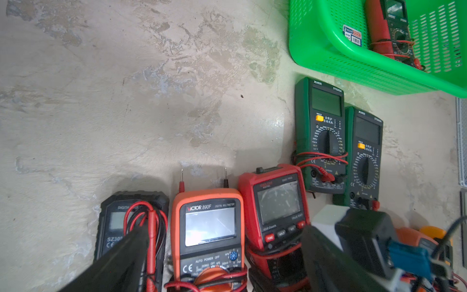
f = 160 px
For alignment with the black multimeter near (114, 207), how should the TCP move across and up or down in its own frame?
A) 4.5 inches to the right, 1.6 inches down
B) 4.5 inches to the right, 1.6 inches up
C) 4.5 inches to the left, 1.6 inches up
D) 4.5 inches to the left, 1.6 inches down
D
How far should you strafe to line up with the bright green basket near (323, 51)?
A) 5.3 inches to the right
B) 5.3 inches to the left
A
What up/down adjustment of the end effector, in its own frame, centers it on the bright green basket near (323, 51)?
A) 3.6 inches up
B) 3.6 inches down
A
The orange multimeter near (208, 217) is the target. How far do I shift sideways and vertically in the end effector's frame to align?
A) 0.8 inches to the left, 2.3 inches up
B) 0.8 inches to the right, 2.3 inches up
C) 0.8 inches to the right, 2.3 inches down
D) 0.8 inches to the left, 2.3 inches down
D
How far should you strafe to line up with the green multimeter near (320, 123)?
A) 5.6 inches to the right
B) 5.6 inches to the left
A
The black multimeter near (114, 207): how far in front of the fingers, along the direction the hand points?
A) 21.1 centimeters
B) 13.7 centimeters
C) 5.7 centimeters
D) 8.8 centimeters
C
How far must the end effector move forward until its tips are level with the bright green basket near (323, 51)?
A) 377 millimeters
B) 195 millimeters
B
